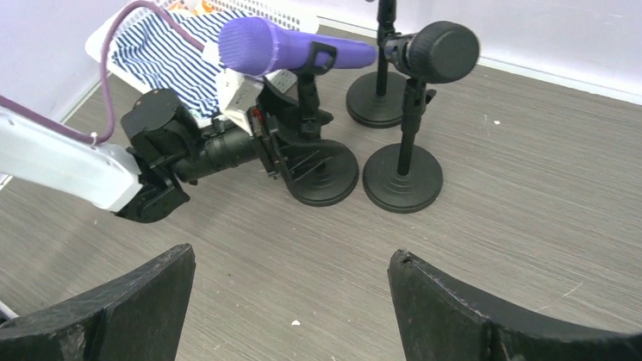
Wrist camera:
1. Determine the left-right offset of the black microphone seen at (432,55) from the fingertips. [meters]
0.110 meters right.
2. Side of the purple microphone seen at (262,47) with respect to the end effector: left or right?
Left.
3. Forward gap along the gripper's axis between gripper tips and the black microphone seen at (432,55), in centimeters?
19.9 centimeters.
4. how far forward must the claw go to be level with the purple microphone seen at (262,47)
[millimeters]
214 millimeters.
